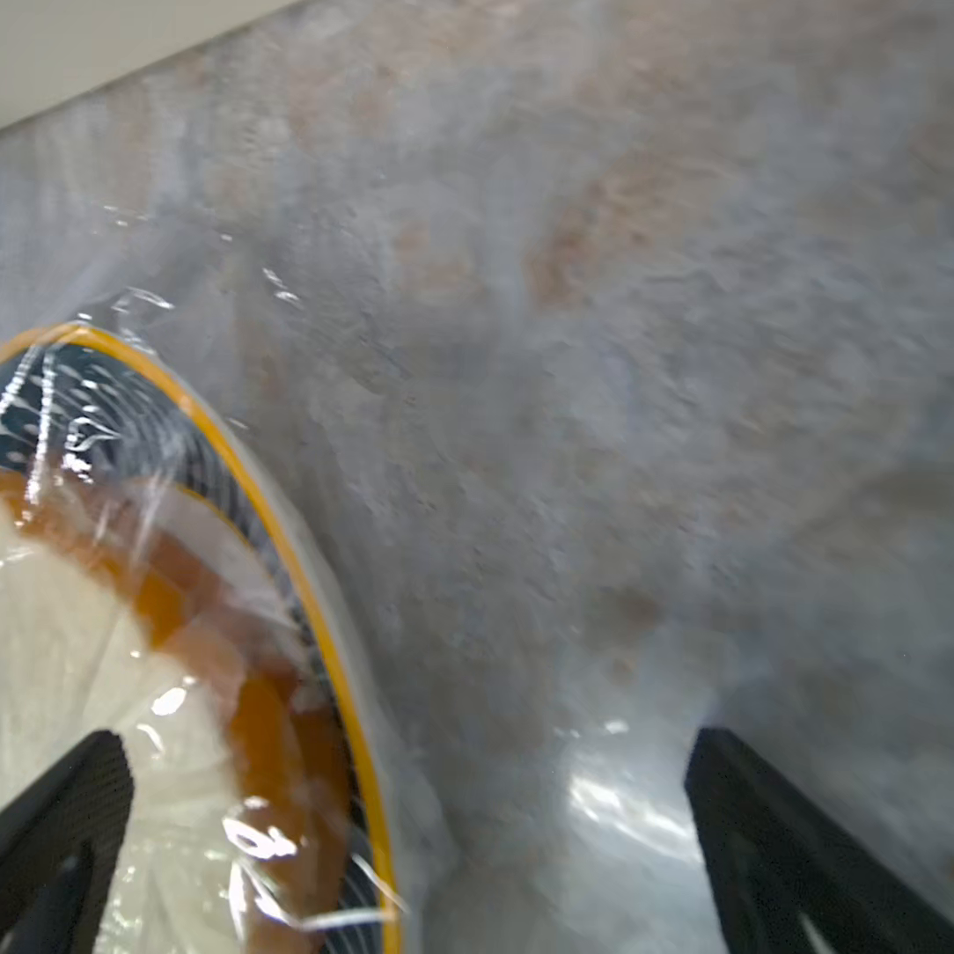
Must the jaws be moved left so they line up with the plastic wrap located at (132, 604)? Answer yes or no. Yes.
How far does the hand need to go straight ahead to be even with the plastic wrap, in mm? 30
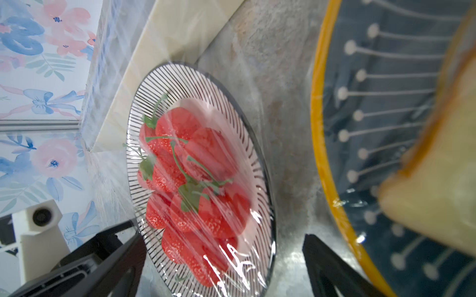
Must the jaws be moved left so they line up with the strawberry plate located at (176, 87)? Answer yes or no. Yes.
How far does the hand need to go straight ahead to be even with the strawberry plate, in mm? 89
